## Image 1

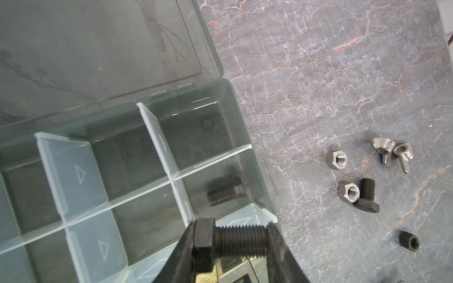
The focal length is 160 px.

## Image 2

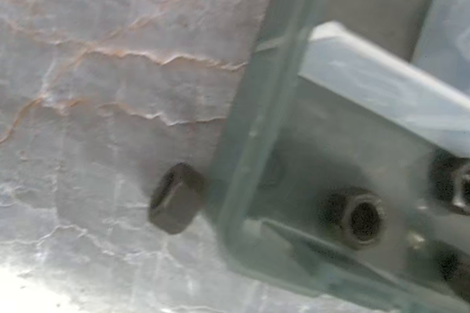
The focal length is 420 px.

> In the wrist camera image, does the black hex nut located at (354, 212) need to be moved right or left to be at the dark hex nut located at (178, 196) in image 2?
left
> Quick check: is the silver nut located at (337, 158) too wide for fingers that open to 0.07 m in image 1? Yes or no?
no
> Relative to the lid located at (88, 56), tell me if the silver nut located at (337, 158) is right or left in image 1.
right
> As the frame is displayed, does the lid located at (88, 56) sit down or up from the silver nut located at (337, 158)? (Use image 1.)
up
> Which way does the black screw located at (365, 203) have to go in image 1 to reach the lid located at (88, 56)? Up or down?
up
